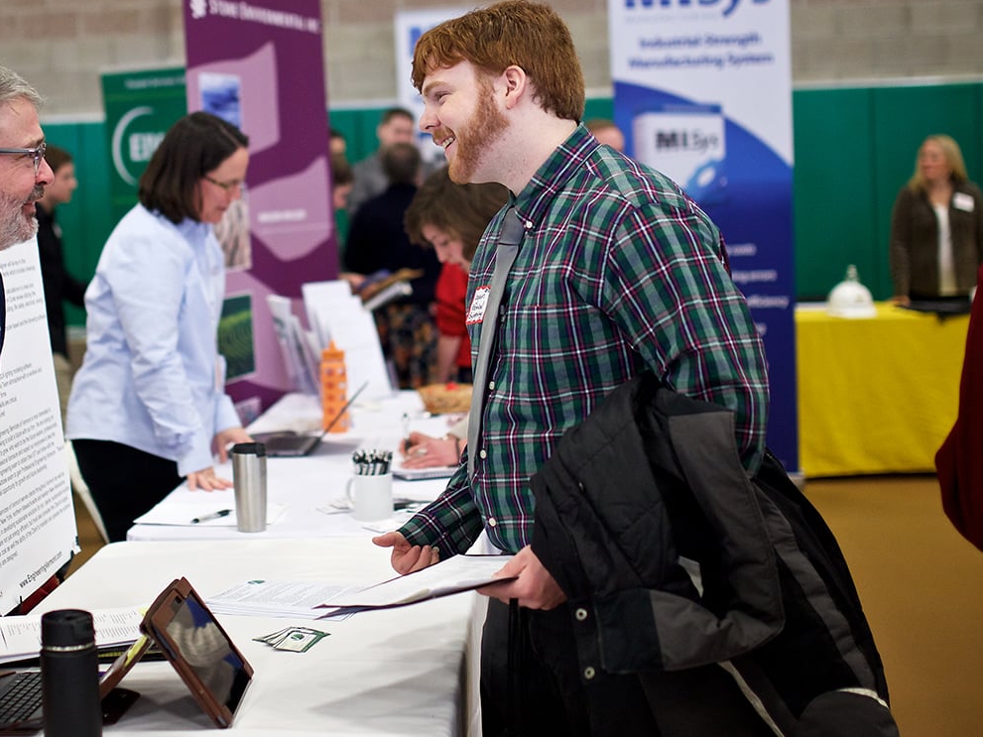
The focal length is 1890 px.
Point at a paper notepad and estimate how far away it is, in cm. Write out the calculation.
Location: (428, 583)
Endpoints: (321, 606), (513, 557)
Size in pixels = √((513 - 321)² + (606 - 557)²) = 198 px
Actual size ≈ 23.3 cm
Depth = focal length × actual size / size in pixels = 1890 × 23.3 / 198 = 222.4 cm
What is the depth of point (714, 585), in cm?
206.5
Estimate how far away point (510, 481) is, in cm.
223.6
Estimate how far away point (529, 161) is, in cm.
230.6
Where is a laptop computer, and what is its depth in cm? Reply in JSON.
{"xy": [157, 635], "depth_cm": 210.3}
